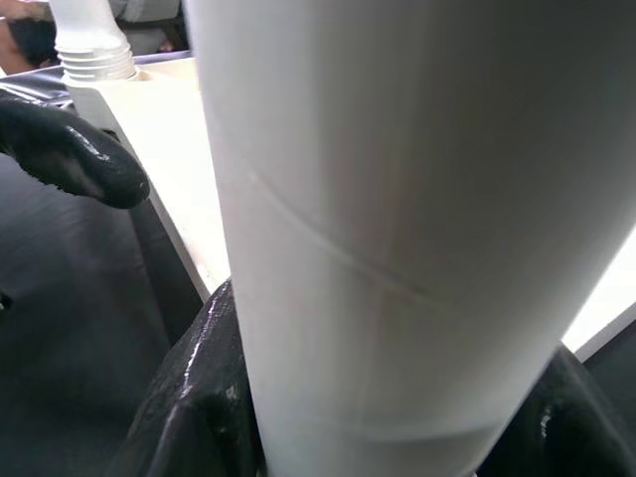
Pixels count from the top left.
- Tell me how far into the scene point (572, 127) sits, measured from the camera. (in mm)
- 39 mm
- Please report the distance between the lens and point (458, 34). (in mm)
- 37 mm
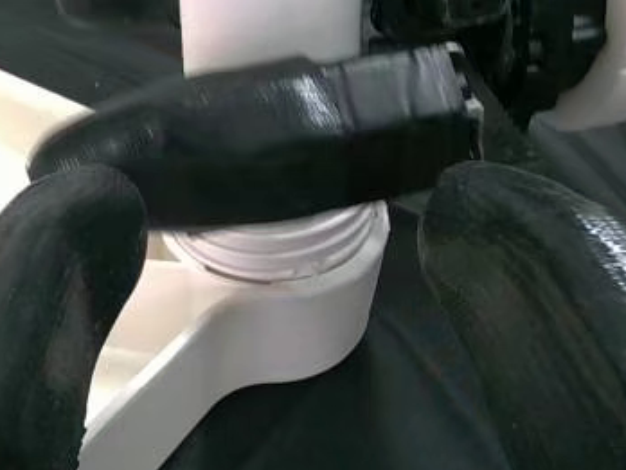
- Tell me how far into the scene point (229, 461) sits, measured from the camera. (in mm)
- 175 mm
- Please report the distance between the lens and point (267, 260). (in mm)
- 160 mm
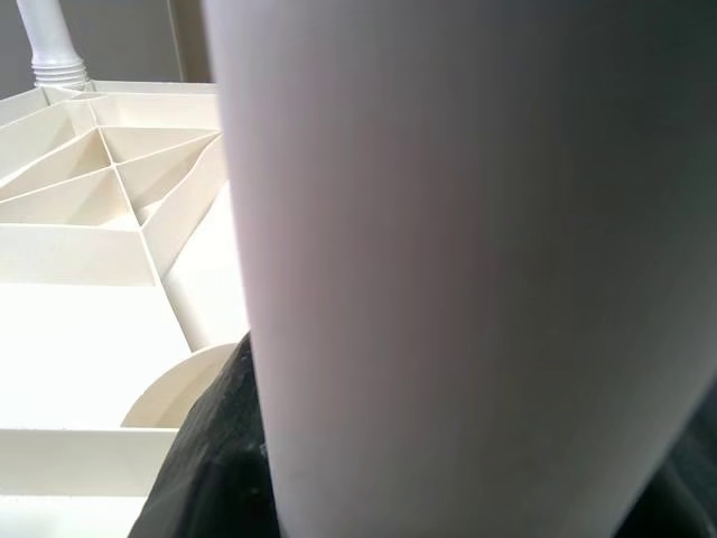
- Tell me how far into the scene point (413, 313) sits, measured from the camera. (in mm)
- 50 mm
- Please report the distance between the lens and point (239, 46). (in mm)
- 45 mm
